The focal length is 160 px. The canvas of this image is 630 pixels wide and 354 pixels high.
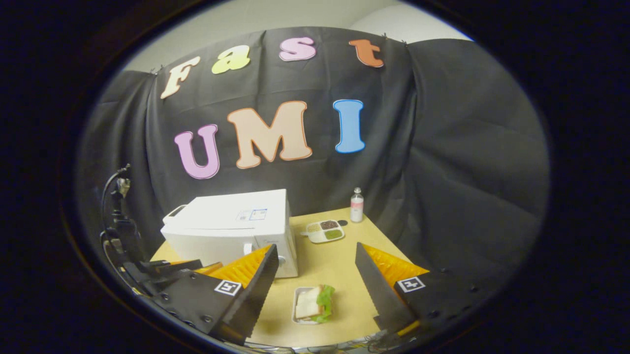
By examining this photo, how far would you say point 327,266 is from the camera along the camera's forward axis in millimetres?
485

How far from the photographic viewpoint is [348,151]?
772mm

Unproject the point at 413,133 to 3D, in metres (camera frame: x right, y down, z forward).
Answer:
(0.583, -0.314, 0.764)

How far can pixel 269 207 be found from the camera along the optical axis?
1.559 ft

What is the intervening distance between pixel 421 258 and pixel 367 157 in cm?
86.2

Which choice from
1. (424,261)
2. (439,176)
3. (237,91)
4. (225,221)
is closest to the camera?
(225,221)

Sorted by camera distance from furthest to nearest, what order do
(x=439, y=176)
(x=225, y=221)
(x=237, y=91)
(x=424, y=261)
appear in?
(x=424, y=261) → (x=439, y=176) → (x=237, y=91) → (x=225, y=221)

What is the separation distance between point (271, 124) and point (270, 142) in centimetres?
9.5

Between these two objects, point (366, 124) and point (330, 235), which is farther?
point (366, 124)

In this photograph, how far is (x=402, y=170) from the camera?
0.872m

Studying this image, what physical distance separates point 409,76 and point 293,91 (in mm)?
733

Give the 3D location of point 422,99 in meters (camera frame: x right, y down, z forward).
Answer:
(0.624, -0.534, 0.630)

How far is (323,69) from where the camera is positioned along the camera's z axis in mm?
592

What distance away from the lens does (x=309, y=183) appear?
795 millimetres

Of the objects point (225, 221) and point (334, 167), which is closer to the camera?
point (225, 221)

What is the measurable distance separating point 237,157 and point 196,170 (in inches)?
10.30

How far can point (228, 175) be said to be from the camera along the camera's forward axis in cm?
70.1

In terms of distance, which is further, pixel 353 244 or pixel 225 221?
pixel 353 244

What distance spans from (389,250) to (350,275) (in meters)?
0.196

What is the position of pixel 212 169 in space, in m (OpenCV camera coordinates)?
(-0.514, -0.062, 0.675)

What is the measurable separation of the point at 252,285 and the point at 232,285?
1.4cm

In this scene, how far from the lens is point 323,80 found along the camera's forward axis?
24.22 inches

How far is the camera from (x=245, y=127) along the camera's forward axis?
63.0 centimetres
